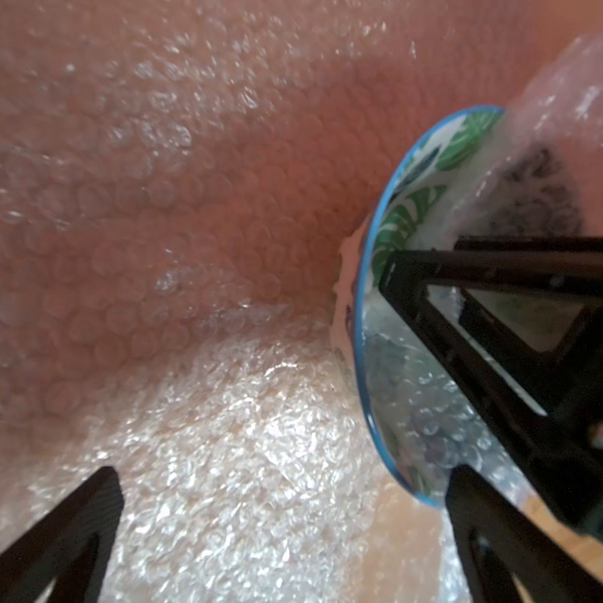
fingertips—the bubble wrap at 86,183 distance in cm?
10.5
